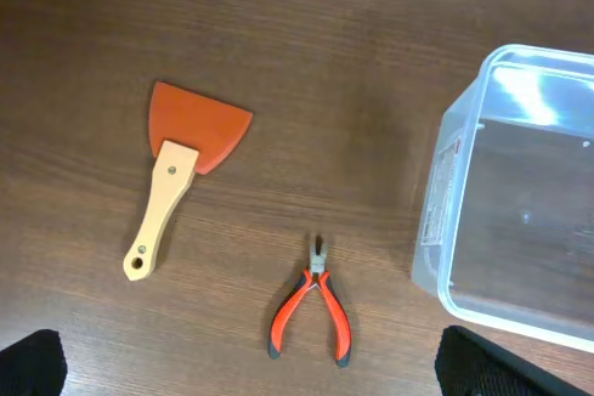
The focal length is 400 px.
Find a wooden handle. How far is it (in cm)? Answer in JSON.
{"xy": [175, 162], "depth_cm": 35.8}
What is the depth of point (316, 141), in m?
0.365
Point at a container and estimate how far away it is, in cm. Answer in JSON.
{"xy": [529, 247], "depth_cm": 34.1}
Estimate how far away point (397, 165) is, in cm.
35.7
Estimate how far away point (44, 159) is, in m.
0.385
